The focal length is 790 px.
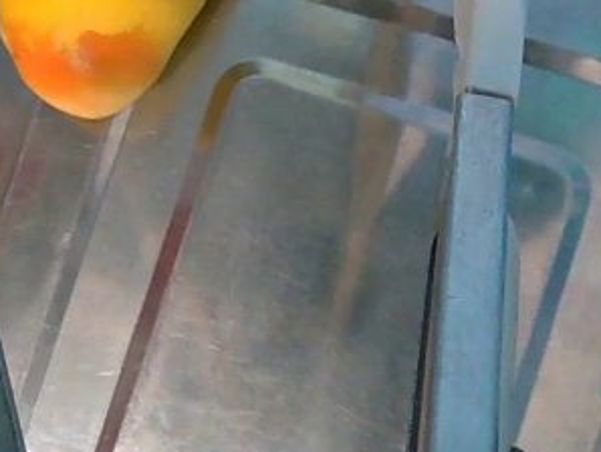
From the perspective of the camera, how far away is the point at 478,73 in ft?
0.309

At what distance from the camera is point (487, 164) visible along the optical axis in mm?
91

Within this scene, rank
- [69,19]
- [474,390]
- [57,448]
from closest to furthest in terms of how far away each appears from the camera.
[474,390]
[69,19]
[57,448]

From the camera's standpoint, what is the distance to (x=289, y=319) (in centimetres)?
18.4

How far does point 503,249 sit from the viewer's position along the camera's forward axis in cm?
8.9

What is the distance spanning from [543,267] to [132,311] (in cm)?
9.5

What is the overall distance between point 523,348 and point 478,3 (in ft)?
0.351

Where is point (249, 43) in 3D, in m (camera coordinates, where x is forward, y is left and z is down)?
(0.187, 0.012, -0.043)

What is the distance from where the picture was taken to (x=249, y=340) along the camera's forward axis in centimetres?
18.4

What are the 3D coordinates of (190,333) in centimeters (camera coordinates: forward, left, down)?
(18.4, 2.6, 2.5)

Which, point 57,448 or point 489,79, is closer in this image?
point 489,79

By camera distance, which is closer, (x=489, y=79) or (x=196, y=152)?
(x=489, y=79)

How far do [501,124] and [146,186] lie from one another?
0.110 metres

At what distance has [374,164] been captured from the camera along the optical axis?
0.187 meters

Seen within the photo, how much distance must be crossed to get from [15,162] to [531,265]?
4.84 inches

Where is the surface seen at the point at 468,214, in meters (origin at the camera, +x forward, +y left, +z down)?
(0.090, -0.018, -0.001)

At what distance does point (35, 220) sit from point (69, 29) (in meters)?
0.050

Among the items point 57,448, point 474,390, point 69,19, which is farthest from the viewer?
point 57,448

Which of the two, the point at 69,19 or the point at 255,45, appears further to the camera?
the point at 255,45

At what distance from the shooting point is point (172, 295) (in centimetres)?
18.4

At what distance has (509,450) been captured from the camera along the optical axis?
87mm

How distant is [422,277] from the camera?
18.5 centimetres

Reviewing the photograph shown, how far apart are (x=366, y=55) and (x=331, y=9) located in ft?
0.045
